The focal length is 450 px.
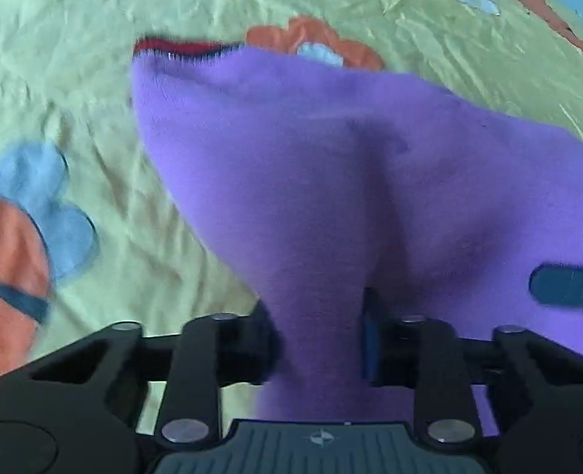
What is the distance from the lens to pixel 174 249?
188 mm

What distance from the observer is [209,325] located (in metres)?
0.097

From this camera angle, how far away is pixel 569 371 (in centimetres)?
7.8

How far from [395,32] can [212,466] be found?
356 millimetres

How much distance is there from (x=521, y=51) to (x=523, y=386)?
16.85 inches

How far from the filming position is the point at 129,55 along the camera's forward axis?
0.808 feet

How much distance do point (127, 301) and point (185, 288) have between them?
0.081 ft

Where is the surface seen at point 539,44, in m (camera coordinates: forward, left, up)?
(0.417, -0.275, 0.210)

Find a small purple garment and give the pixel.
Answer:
(387, 175)

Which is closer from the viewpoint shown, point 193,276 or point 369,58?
point 193,276

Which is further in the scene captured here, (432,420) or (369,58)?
(369,58)

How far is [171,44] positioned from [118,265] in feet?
0.483

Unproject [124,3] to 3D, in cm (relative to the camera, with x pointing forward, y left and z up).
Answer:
(27.5, 12.1, 16.1)

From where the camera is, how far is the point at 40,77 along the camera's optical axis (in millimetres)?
220

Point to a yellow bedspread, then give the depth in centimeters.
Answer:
(23, 30), 23.7 centimeters

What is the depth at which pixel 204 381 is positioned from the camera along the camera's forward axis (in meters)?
0.076

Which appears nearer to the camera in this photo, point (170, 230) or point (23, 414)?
point (23, 414)

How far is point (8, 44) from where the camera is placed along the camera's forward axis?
0.227m

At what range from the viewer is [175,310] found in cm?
17.4
